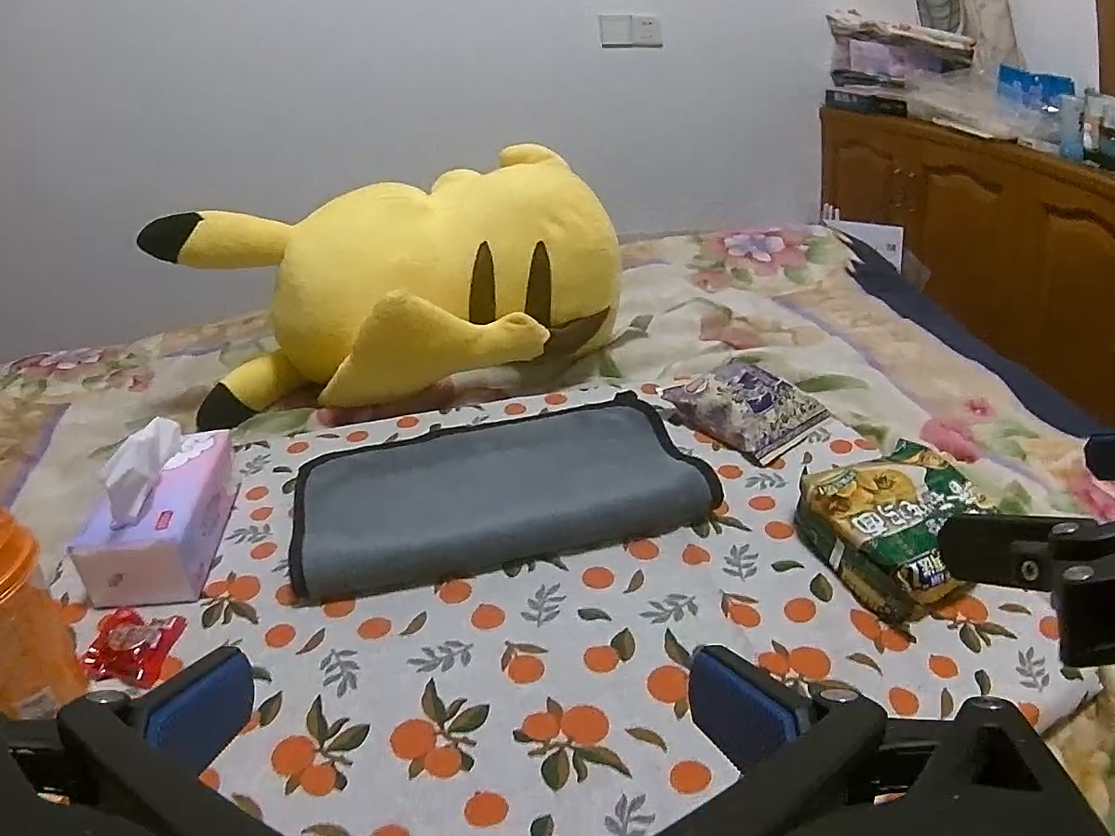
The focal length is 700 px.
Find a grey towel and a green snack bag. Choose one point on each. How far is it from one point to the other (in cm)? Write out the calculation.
Grey towel: pixel (489, 496), depth ≈ 50.0 cm
Green snack bag: pixel (889, 529), depth ≈ 38.1 cm
Difference in the image plane ≈ 25.2 cm
Depth difference = 50.0 - 38.1 = 11.9 cm
Straight-line distance = √(difference in the image plane² + depth difference²) = √(25.2² + 11.9²) = 27.9 cm
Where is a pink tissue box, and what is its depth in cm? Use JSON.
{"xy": [158, 519], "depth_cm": 43.7}
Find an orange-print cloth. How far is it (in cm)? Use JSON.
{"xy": [470, 687], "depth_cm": 37.0}
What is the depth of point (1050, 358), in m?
1.041
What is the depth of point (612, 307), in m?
0.737
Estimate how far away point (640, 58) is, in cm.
150.1
